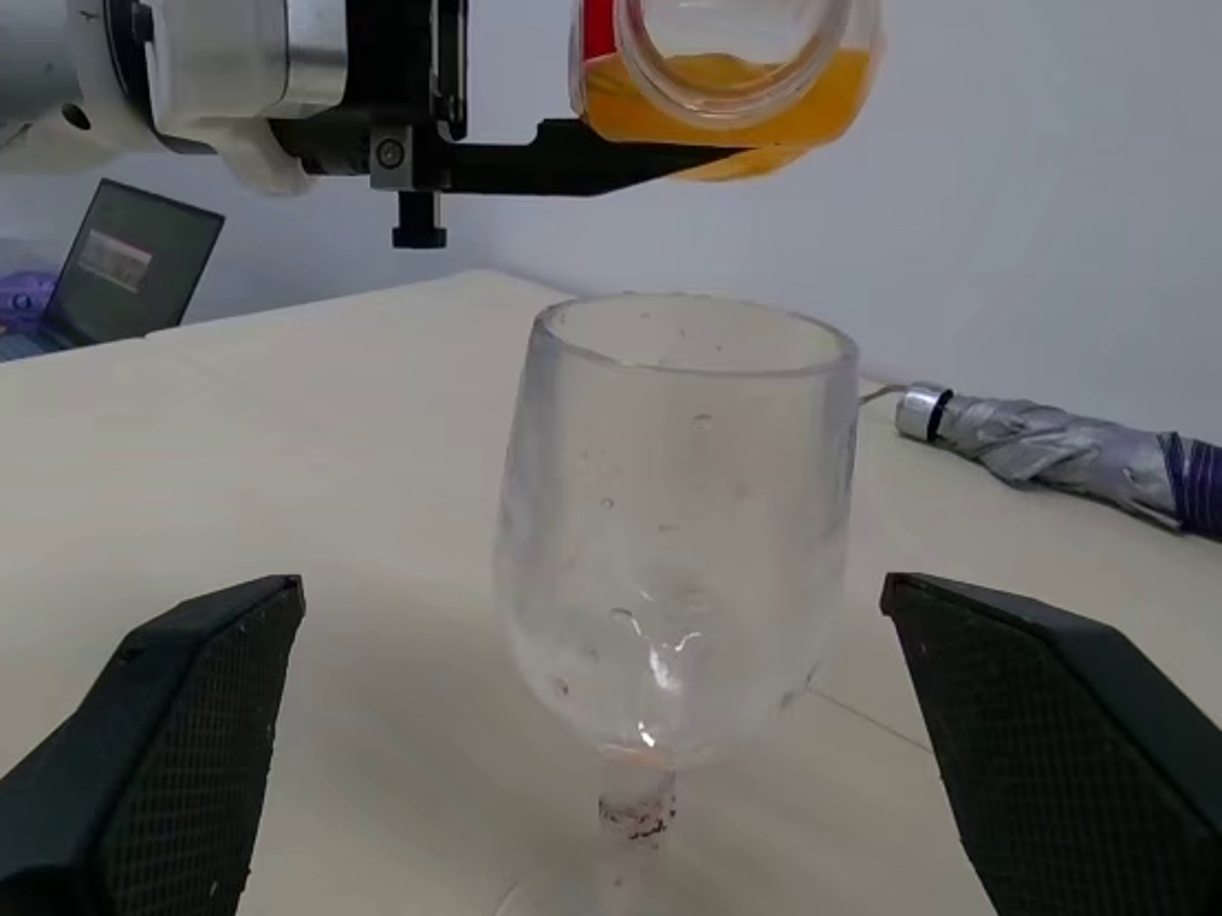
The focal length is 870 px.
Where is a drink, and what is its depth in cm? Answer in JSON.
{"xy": [721, 91], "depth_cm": 15.8}
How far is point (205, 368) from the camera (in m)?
0.62
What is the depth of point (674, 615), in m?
0.16
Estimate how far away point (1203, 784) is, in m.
0.06
